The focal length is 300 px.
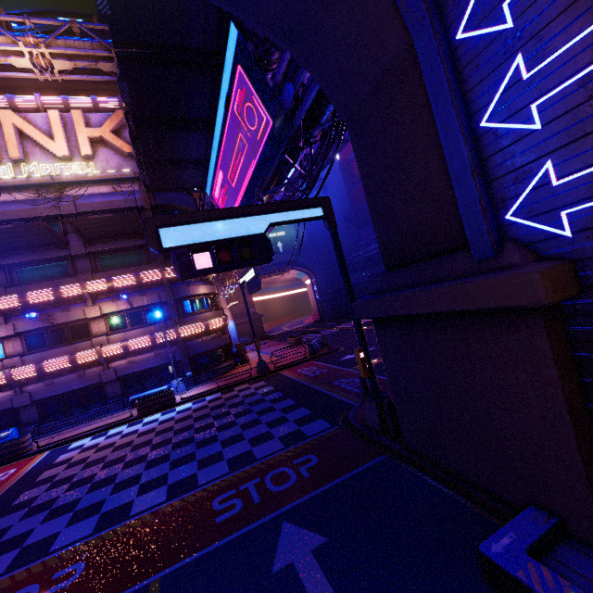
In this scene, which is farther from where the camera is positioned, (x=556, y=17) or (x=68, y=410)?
(x=68, y=410)

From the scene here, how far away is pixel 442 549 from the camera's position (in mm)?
4812

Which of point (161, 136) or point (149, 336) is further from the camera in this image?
point (149, 336)

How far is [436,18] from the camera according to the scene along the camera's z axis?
4.62 m

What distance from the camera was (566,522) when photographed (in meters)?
4.30

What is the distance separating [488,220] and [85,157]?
1021 inches

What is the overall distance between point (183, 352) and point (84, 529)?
15439 millimetres

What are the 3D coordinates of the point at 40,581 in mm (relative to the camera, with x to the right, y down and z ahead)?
(-5573, 6197, 6449)

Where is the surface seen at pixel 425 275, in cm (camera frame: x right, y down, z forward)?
(254, -41, 582)

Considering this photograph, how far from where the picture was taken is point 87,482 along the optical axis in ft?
35.9

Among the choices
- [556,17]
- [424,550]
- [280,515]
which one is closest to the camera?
[556,17]

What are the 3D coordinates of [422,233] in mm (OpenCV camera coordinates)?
(2569, -1271, 6023)

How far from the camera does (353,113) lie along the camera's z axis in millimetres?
7086

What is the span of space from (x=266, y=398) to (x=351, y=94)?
44.6 ft

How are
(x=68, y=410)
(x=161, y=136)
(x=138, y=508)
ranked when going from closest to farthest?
(x=138, y=508) → (x=161, y=136) → (x=68, y=410)

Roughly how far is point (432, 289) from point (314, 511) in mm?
5319

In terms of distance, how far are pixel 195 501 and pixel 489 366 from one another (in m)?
7.94

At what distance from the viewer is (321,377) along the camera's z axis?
55.5 feet

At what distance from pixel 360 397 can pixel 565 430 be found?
28.4ft

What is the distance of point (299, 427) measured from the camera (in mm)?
10930

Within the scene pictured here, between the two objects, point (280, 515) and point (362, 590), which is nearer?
point (362, 590)

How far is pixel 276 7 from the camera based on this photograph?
6289 mm

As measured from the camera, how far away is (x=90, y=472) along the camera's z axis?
38.8ft
